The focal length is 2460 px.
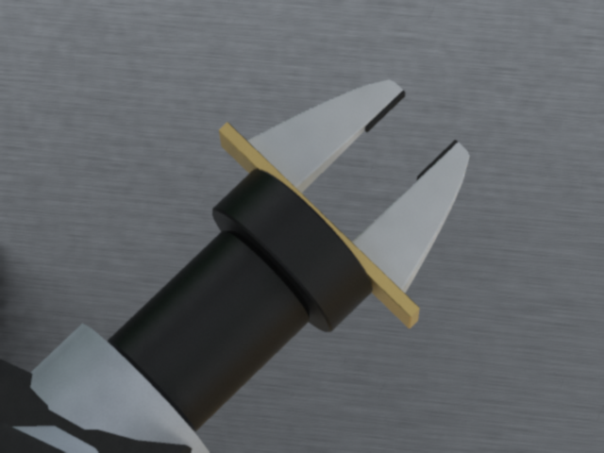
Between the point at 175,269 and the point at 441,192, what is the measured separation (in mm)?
1056

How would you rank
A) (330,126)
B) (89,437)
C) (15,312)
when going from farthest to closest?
(15,312) > (330,126) > (89,437)

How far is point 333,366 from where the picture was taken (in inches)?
81.32

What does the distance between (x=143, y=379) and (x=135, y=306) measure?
1087 millimetres

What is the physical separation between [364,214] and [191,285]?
1084 millimetres

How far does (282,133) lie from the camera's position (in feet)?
3.538

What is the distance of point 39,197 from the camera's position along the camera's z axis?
2.154 meters

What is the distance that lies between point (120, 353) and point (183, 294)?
0.120 feet

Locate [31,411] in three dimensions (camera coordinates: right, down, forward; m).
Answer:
(-0.112, 0.077, 1.016)

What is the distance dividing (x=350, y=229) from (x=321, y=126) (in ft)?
3.411

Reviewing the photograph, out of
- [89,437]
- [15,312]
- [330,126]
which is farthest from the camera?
[15,312]

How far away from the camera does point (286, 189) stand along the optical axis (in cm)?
104.3

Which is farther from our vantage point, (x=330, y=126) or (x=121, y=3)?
(x=121, y=3)

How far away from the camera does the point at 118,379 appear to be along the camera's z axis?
3.343ft

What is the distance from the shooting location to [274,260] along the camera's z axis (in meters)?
1.041

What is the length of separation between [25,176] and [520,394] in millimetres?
479

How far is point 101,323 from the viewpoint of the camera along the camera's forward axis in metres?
2.098

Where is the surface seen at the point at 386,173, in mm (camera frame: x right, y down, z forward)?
(74, -46, 2140)

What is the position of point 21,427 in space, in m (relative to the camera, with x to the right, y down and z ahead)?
(-0.115, 0.083, 1.006)

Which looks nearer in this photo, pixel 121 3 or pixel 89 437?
pixel 89 437

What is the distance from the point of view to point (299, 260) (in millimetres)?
1035

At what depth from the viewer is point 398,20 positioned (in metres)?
2.204

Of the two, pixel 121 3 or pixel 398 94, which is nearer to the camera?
pixel 398 94
